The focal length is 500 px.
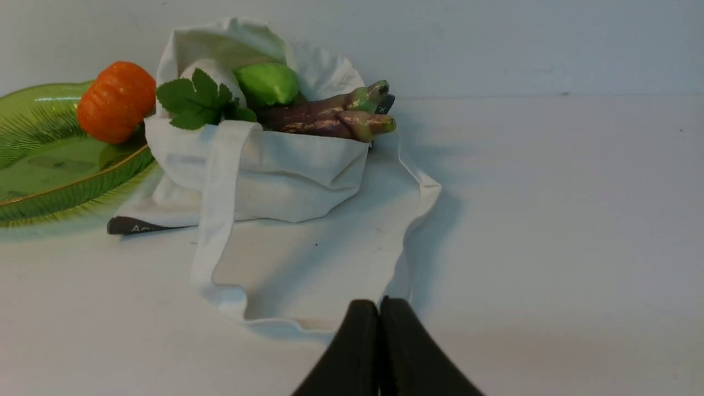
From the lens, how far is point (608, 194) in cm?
41.5

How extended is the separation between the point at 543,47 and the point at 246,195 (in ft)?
1.17

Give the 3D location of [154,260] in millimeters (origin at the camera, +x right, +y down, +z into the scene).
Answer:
(-145, 43, 369)

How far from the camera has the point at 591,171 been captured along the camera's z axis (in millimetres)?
444

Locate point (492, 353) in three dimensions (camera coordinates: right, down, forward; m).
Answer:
(0.083, 0.089, 0.294)

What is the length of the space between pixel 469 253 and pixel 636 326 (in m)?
0.11

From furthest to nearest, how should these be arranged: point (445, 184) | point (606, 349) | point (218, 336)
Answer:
point (445, 184)
point (218, 336)
point (606, 349)

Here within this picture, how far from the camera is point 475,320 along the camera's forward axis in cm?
31.4

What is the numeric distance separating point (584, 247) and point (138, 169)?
0.37m

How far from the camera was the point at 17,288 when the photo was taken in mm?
344

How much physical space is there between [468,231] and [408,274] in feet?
0.22

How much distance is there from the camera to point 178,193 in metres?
0.43

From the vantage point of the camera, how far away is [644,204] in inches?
15.88

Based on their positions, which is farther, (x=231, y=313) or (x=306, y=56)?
(x=306, y=56)

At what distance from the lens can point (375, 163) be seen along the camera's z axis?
47.4 cm

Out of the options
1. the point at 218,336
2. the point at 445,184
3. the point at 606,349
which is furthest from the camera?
the point at 445,184

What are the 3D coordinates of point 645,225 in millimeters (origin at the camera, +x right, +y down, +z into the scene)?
(224, 17, 382)

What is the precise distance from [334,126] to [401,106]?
0.16 meters

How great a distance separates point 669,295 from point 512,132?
0.23 meters

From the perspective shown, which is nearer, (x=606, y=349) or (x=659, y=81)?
(x=606, y=349)

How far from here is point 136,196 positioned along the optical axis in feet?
1.42

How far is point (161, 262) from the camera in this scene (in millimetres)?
369

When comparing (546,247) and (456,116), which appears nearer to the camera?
(546,247)
